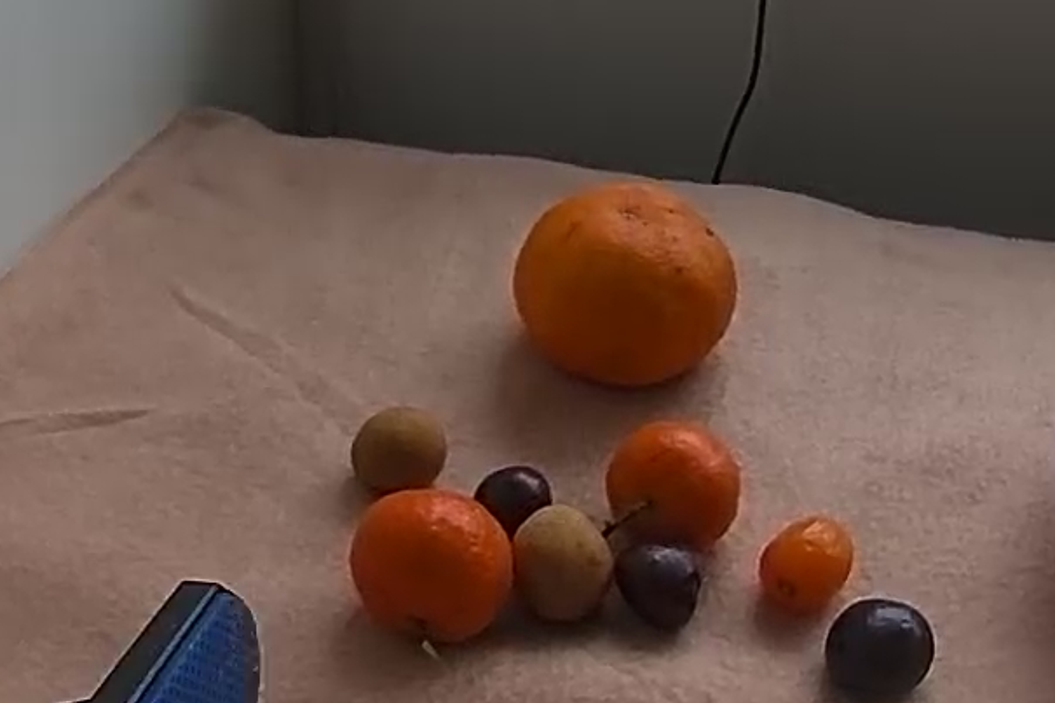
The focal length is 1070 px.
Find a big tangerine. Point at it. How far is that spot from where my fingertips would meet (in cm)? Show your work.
Where the fingertips would meet: pixel (668, 571), depth: about 13.1 cm
Big tangerine: pixel (625, 285), depth: about 32.9 cm
Forward = object depth - fingertip depth = 32.9 - 13.1 = 19.8 cm
Right of the fingertips: about -1.4 cm
Down from the fingertips: about -3.7 cm
Straight-line distance = sqrt(forward^2 + right^2 + down^2) = sqrt(19.8^2 + (-1.4)^2 + (-3.7)^2) = 20.2 cm
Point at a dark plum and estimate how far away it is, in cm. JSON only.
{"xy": [878, 646], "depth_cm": 25.0}
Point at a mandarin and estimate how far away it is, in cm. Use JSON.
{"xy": [429, 564], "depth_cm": 24.5}
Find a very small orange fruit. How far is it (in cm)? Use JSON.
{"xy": [803, 564], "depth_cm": 27.4}
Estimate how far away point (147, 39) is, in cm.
43.1
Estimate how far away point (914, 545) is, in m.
0.30
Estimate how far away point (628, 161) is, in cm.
61.0
